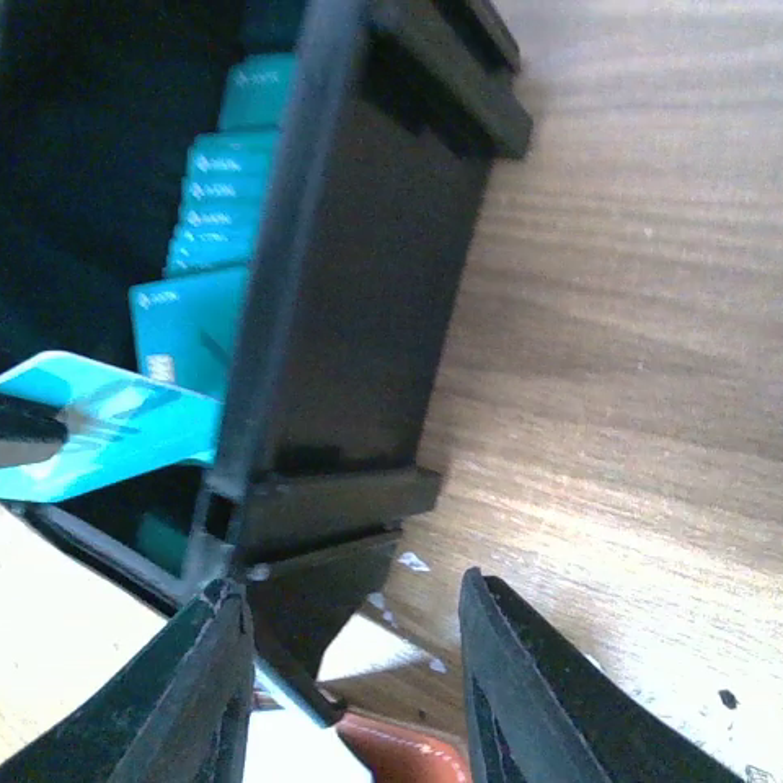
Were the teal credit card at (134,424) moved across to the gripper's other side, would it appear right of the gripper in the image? yes
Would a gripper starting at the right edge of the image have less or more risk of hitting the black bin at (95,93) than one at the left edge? less
